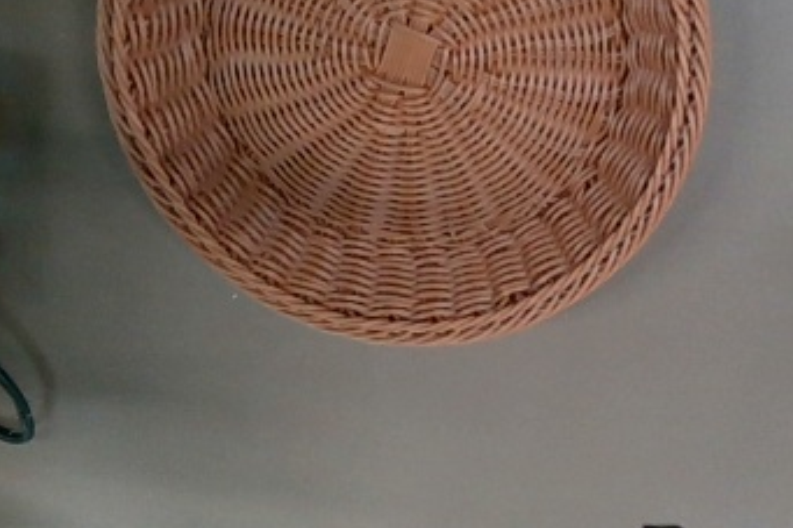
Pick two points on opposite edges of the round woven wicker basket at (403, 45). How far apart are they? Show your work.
Real span ~ 28.8 cm
Edges: (98, 38), (708, 38)
Span in pixels = 708 - 98 = 610 px
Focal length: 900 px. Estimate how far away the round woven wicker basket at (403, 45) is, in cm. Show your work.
Distance = focal length * real span / span in pixels = 900 * 28.8 / 610 = 42.5 cm
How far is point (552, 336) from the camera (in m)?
0.537
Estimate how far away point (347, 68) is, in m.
0.466
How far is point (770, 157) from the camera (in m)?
0.492
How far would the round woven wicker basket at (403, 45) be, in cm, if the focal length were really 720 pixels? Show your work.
Distance = focal length * real span / span in pixels = 720 * 28.8 / 610 = 34.0 cm
